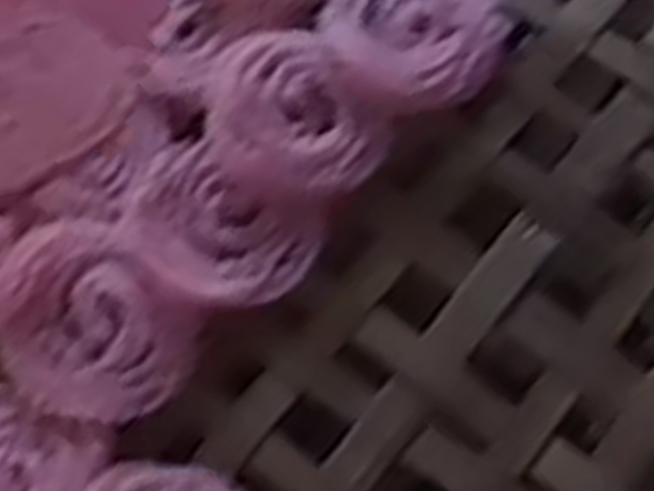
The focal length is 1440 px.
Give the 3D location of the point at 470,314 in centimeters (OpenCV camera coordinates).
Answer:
(5.6, 2.7, 56.4)

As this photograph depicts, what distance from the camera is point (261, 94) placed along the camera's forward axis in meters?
0.584

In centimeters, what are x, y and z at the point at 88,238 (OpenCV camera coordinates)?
(-9.3, -0.3, 56.7)

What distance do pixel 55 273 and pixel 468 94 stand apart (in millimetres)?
180

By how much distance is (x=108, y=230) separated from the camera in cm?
56.7

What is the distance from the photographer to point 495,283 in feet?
1.862

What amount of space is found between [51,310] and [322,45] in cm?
15.3

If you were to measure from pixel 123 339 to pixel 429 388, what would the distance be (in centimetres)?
11.8

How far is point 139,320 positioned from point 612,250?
0.615 feet

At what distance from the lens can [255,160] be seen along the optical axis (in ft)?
1.891

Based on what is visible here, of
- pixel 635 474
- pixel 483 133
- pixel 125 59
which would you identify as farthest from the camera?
pixel 483 133

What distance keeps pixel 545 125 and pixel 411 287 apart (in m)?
0.090

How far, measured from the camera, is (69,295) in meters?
0.559

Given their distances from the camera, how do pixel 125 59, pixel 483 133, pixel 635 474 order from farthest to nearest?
pixel 483 133 → pixel 635 474 → pixel 125 59

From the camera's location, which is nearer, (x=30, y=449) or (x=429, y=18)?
(x=30, y=449)

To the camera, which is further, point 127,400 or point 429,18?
point 429,18

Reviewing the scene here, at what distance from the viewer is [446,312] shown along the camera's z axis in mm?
564

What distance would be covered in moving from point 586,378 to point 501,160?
97 millimetres

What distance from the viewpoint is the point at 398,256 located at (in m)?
0.571

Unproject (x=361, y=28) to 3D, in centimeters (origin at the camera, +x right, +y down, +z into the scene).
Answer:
(1.4, -9.0, 59.6)

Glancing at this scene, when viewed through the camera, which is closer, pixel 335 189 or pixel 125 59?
pixel 125 59

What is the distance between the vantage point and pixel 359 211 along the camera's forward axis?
0.577 meters

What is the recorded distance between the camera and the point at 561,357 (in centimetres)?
55.9
